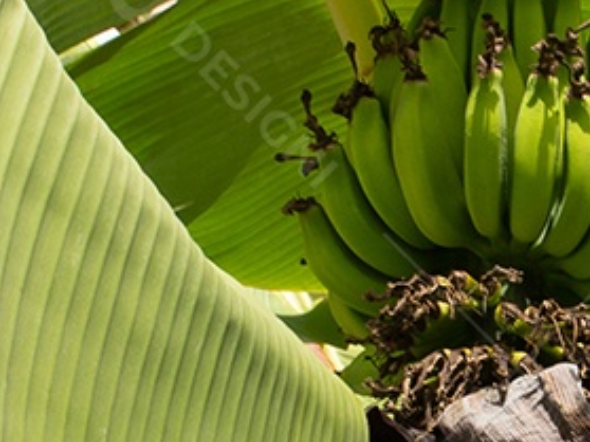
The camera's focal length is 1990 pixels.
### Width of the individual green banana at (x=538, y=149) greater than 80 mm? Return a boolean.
false

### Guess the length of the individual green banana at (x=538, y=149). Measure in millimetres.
163 mm

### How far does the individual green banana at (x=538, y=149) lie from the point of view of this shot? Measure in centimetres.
157.5 cm

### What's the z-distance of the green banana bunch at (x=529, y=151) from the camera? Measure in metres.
1.575 m

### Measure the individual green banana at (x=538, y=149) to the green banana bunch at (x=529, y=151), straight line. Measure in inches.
0.3 in

